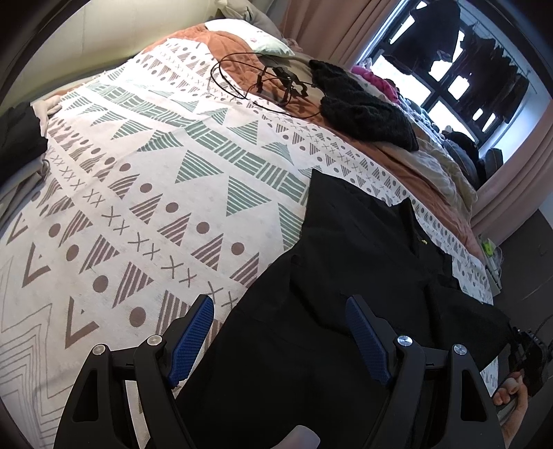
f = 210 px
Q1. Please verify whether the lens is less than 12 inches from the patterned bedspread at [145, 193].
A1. Yep

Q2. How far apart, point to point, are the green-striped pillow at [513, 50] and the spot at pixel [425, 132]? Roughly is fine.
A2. I'd need a view that shows the green-striped pillow, and this one doesn't.

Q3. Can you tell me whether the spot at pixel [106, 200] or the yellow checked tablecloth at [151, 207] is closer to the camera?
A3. I can't find the yellow checked tablecloth in this picture.

